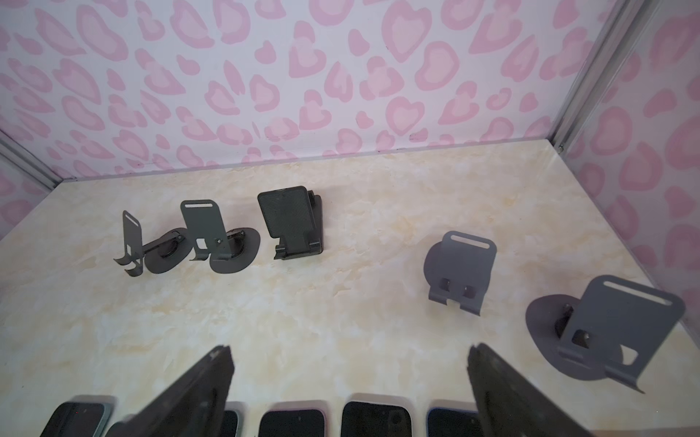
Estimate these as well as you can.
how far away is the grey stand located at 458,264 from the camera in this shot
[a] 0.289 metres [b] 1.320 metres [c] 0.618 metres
[a] 0.289 metres
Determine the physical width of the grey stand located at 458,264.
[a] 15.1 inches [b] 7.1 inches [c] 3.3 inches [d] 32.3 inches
[c] 3.3 inches
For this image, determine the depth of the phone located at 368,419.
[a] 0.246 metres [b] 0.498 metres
[a] 0.246 metres
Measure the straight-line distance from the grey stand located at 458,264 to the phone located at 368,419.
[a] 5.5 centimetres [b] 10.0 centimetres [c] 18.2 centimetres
[c] 18.2 centimetres
